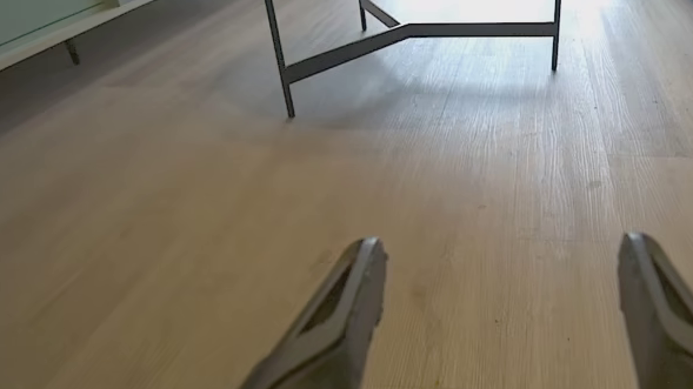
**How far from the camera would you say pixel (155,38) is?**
about 6.6 ft

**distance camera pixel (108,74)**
about 5.8 ft

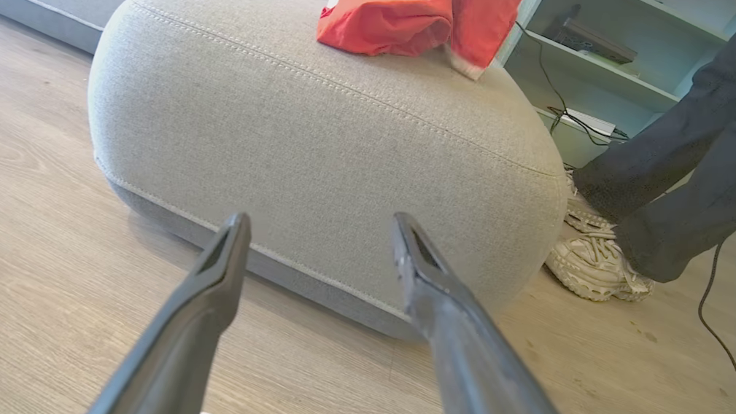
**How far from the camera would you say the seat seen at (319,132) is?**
about 1.2 ft

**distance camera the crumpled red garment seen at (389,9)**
about 1.1 ft

